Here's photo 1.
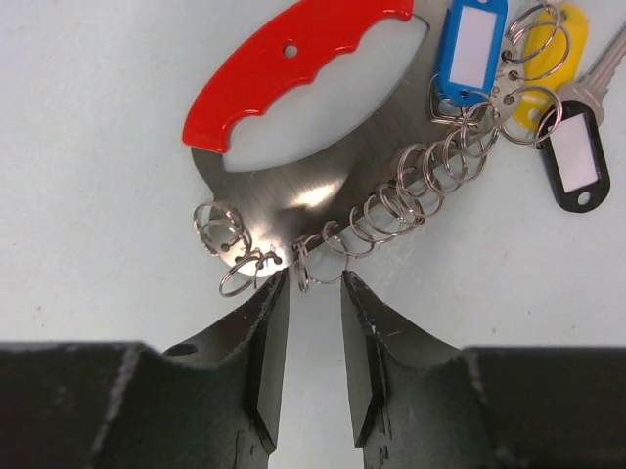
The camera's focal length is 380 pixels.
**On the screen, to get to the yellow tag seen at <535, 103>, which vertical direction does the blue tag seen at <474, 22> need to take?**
Down

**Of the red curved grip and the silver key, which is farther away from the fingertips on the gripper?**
The silver key

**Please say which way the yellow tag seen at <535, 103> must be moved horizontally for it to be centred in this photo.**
Left

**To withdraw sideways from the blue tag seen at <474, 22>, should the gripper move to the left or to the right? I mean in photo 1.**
Left

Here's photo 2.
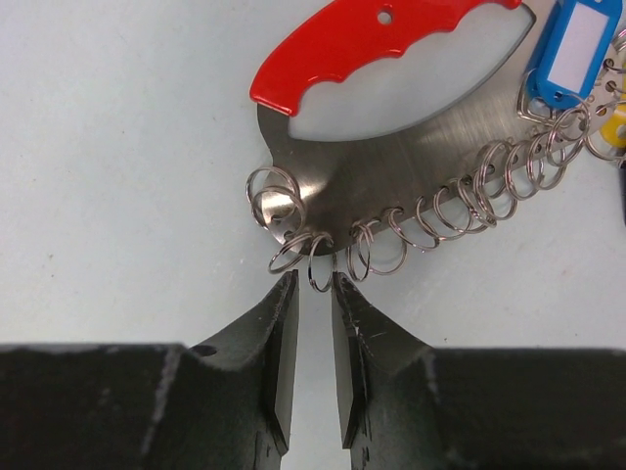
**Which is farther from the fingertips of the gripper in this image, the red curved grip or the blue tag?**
The blue tag

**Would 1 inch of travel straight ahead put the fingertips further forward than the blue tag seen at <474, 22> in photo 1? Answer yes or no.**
No

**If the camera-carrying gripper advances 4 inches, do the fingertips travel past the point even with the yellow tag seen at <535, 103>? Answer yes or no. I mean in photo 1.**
Yes

